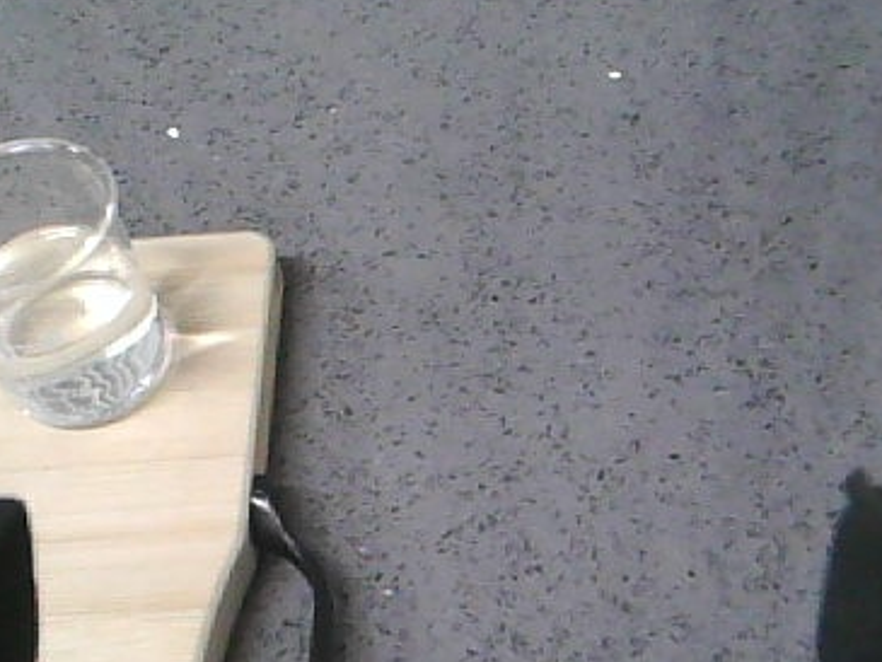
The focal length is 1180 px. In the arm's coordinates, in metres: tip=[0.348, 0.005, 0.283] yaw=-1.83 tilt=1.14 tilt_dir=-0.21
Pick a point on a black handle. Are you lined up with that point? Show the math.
Black handle: pixel (271, 535)
Spot straight below the gripper: below the picture
Gap right in the picture ~ -0.060 m
Gap up in the picture ~ 0.096 m
Picture right, in the arm's axes = (cos(yaw), sin(yaw)) = (cos(-1.83), sin(-1.83)) = (-0.256, -0.967)
Picture up, in the arm's axes = (-sin(yaw), cos(yaw)) = (0.967, -0.256)
Move = gap right * picture right + gap up * picture up = -0.060 * (-0.256, -0.967) + 0.096 * (0.967, -0.256) = (0.108, 0.033) m
Target = tip + move = (0.348, 0.005) + (0.108, 0.033) = (0.456, 0.038) m
Length of the move = sqrt(0.108**2 + 0.033**2) = 0.113 m
Lined up (within 0.02 m)? 0.113 >= 0.02, so no
